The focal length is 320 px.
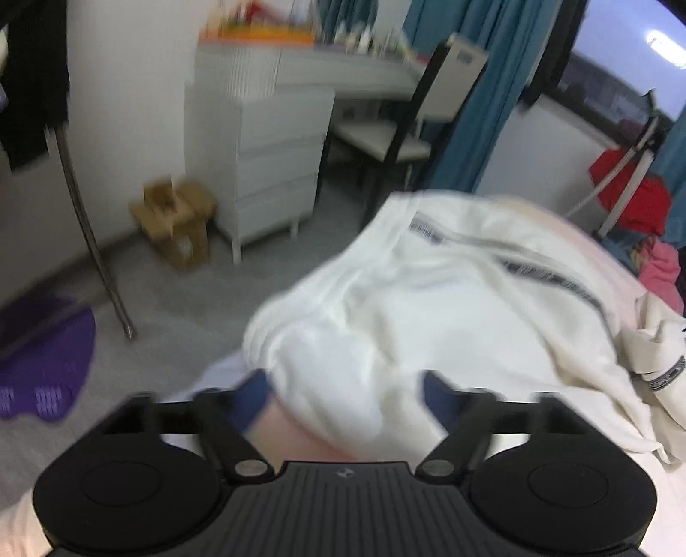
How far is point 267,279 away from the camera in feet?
3.861

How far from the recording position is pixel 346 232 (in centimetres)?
145.6

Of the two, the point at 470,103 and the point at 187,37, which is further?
the point at 470,103

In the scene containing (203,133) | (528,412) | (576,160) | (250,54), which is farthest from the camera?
(576,160)

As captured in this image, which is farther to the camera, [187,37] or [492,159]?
[492,159]

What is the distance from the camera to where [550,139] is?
1.298 meters

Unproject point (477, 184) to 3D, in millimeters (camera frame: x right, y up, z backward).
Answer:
(773, 607, -1636)

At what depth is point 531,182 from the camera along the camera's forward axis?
1.485 meters

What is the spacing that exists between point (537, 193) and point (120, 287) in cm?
203.9

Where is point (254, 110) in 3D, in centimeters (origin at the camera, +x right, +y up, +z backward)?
(-24.4, 52.3, -80.5)

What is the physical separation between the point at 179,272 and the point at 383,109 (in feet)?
4.534

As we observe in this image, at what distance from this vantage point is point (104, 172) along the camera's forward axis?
88.2 centimetres

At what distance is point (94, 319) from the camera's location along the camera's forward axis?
904 millimetres

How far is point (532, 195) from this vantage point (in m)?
1.514

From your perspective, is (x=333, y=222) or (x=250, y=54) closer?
(x=250, y=54)

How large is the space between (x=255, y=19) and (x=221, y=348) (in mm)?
1066

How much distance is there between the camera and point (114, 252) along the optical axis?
1118mm

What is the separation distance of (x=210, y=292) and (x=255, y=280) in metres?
0.174

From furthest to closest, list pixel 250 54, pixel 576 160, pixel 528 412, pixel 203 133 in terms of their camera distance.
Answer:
pixel 576 160 > pixel 203 133 > pixel 250 54 > pixel 528 412

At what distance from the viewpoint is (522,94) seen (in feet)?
4.132

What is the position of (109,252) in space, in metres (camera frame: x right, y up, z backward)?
(-0.953, 0.165, -1.086)

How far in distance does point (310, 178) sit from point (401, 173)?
839 mm

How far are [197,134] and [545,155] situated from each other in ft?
5.431
